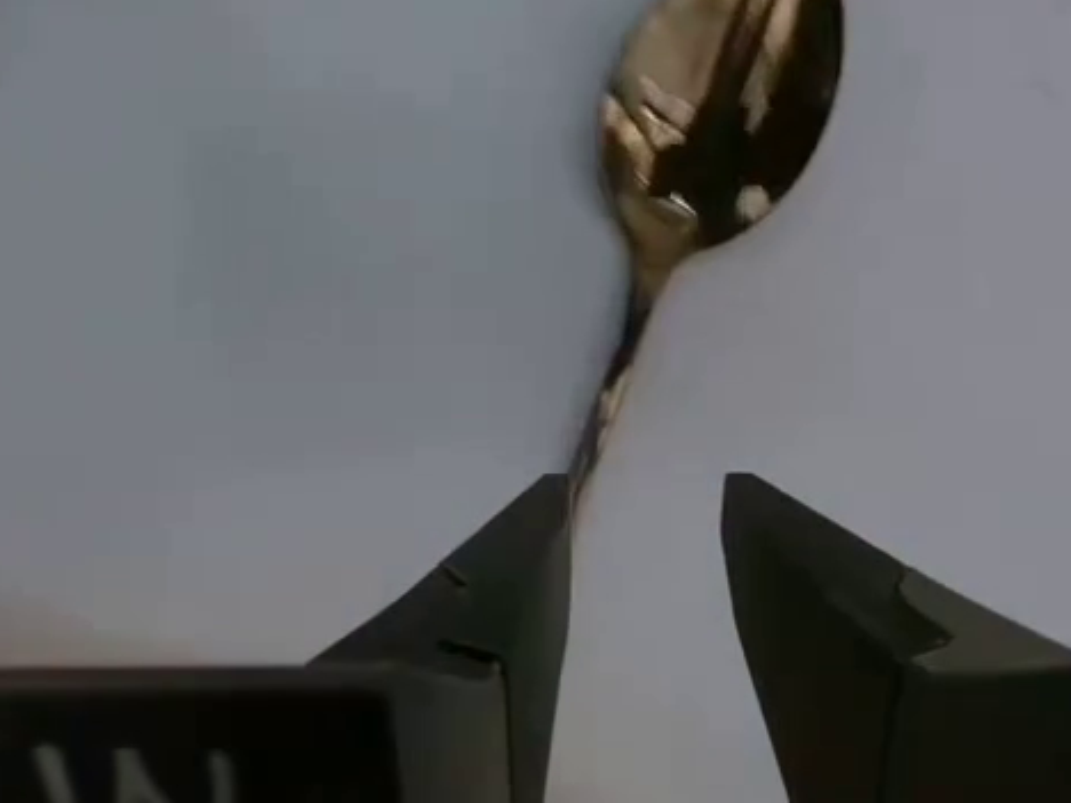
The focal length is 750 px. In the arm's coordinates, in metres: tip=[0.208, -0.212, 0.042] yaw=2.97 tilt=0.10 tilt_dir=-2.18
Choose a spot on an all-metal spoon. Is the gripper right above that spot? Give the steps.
All-metal spoon: at (722, 90)
Going straight down, the gripper lands at: (637, 418)
Error right in the image ≈ 0.012 m
Error up in the image ≈ 0.064 m
Image right, in the arm's axes = (cos(yaw), sin(yaw)) = (cos(2.97), sin(2.97)) = (-0.985, 0.171)
Image up, in the arm's axes = (-sin(yaw), cos(yaw)) = (-0.171, -0.985)
Move = error right × image right + error up × image up = 0.012 × (-0.985, 0.171) + 0.064 × (-0.171, -0.985) = (-0.023, -0.061) m
Target = tip + move = (0.208, -0.212) + (-0.023, -0.061) = (0.185, -0.273) m
Length of the move = √((-0.023)² + (-0.061)²) = 0.065 m
Lined up (within 0.02 m)? 0.065 ≥ 0.02, so no
